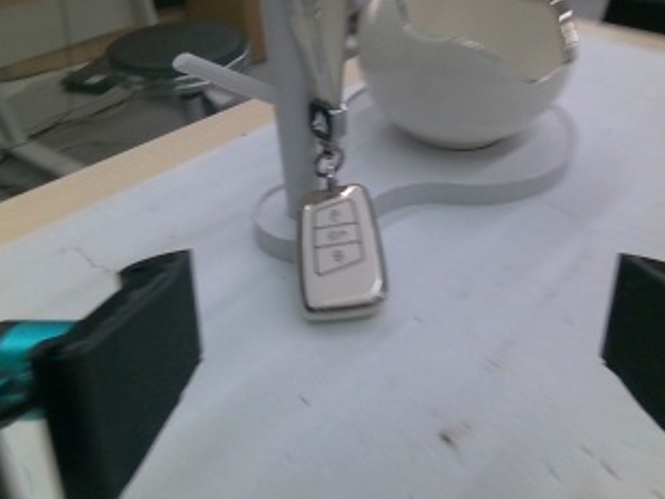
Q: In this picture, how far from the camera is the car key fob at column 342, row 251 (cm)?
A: approx. 23.1 cm
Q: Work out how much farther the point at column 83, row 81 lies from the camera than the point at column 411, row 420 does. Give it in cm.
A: approx. 181.5 cm
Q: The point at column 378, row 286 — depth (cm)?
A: approx. 21.8 cm
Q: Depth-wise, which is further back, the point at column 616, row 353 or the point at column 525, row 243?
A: the point at column 525, row 243
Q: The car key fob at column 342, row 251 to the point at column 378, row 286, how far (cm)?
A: approx. 2.6 cm
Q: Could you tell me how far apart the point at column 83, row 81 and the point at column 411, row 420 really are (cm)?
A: approx. 224.4 cm
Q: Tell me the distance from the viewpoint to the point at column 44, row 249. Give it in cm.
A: approx. 26.9 cm
